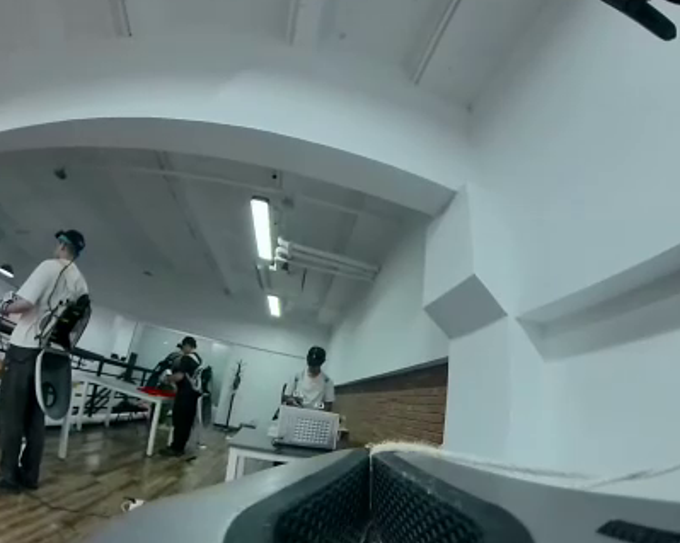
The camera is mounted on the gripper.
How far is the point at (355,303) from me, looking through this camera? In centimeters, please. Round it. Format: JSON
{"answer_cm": 461}
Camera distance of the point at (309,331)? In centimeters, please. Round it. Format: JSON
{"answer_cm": 605}
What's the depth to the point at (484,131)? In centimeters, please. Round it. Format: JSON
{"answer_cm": 150}
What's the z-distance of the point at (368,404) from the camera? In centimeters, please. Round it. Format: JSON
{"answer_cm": 286}
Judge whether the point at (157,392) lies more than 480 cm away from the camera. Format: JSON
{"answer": false}
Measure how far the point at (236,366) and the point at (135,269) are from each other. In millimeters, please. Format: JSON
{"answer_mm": 3712}
